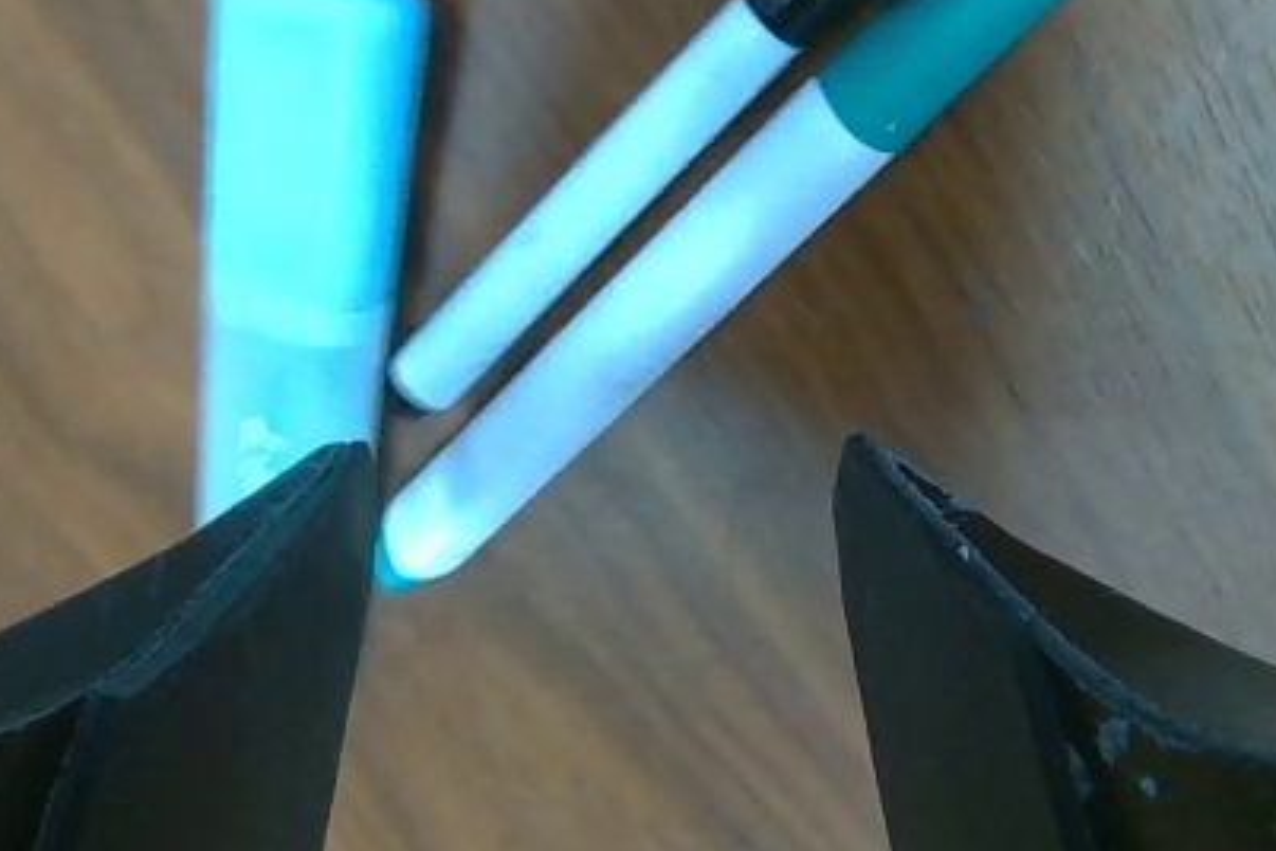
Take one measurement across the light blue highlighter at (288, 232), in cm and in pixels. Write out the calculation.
Physical size ≈ 2.4 cm
Edges: (205, 230), (402, 237)
Apparent size = √((402 - 205)² + (237 - 230)²) = 197 px
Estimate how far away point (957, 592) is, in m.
0.10
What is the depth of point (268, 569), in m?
0.10
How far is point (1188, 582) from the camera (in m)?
0.16
